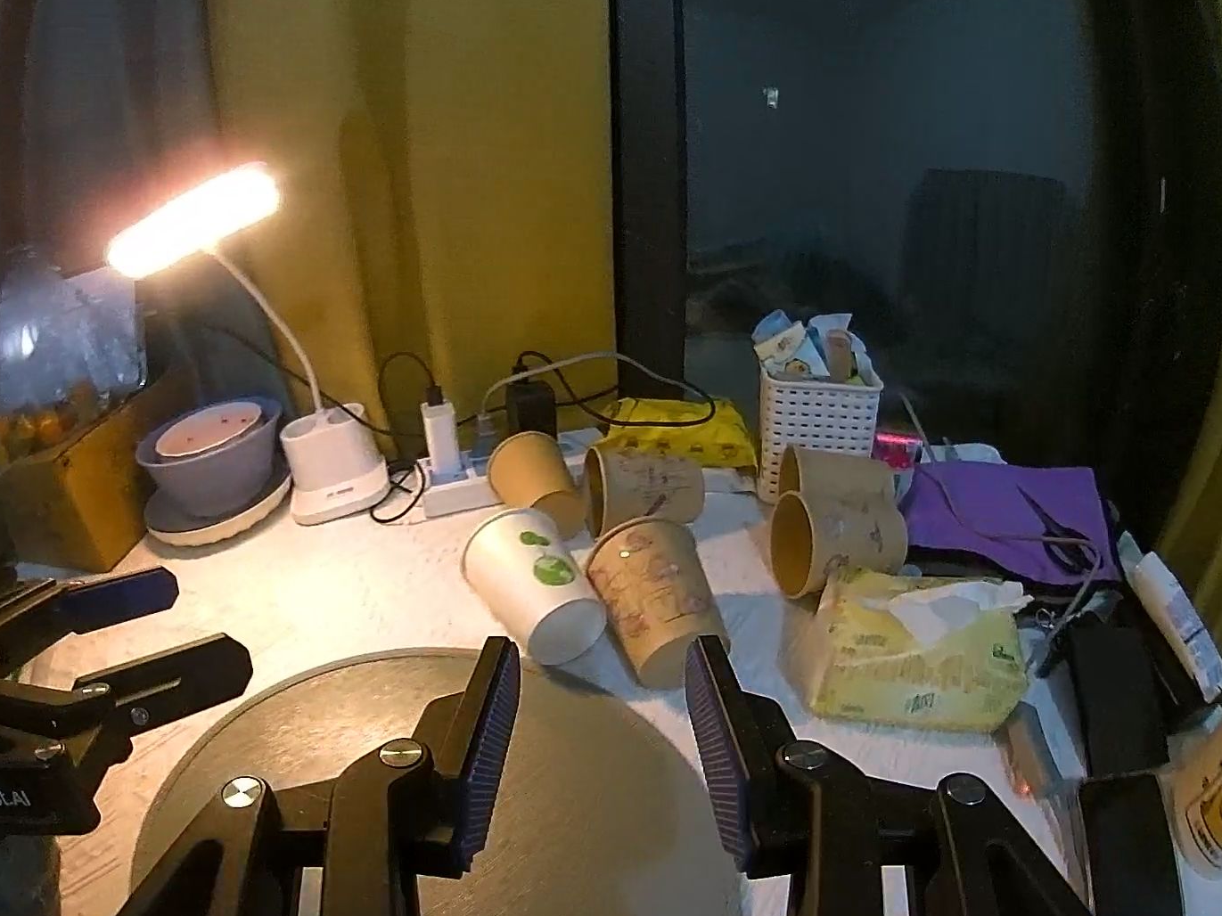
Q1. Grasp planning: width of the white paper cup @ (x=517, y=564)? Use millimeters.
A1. 57 mm

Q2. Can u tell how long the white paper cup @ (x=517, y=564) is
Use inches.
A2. 3.9 in

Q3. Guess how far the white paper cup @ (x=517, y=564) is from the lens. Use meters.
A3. 0.317 m

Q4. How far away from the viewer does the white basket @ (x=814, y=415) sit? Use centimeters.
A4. 41.5 cm

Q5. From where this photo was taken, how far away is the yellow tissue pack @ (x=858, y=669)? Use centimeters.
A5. 24.8 cm

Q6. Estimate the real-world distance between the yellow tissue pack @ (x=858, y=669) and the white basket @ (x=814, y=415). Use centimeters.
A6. 23.2 cm

